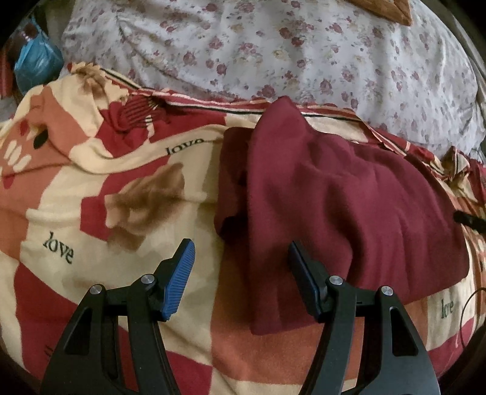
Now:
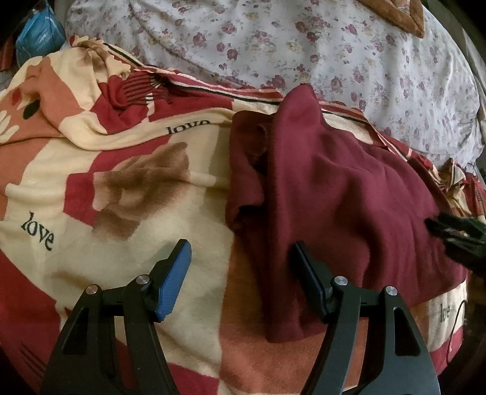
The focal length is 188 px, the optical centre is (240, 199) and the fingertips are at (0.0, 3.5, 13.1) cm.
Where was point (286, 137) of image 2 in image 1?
[265, 151]
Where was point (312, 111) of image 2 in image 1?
[292, 121]
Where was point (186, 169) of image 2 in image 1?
[182, 188]
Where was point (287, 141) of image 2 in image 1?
[266, 154]
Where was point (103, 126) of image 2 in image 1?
[108, 151]
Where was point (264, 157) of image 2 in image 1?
[246, 172]
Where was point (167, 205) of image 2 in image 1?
[168, 220]
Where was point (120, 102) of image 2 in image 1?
[122, 126]
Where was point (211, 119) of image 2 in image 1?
[205, 137]
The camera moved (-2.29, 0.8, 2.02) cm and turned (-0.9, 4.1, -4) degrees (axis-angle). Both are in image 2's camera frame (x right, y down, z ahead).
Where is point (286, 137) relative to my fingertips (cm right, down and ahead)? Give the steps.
In image 1: (265, 151)
Lens distortion: small
Without the rotation = (265, 151) rotated by (0.9, -4.1, 4) degrees = (255, 150)
Disparity in x = 255 - 286 = -31 px
Pixels from centre = 255 - 240 = 15 px
Depth = (focal length · move right - pixels from centre · move ahead) / disparity = (188 · (-2.29) - 15 · 2.02) / (-31) = (-430.52 - 30.3) / (-31) = -460.82 / (-31) = 14.9 cm
Right of the camera ≈ 3.9 cm
Down from the camera ≈ -5.2 cm
Offset = (right, down, depth) - fingertips = (3.9, -5.2, 14.9) - (0.0, 3.5, 13.1) = (3.9, -8.7, 1.8) cm
Is that point where the fingertips would close? no
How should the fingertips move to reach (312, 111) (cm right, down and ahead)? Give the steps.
In image 1: (292, 121)
Lens distortion: too large to triangulate
Estimated depth ≈ 17.4 cm
Right of the camera ≈ 7.6 cm
Down from the camera ≈ -9.4 cm
Offset = (right, down, depth) - fingertips = (7.6, -9.4, 17.4) - (0.0, 3.5, 13.1) = (7.6, -12.9, 4.3) cm
Is that point where the fingertips would close? no
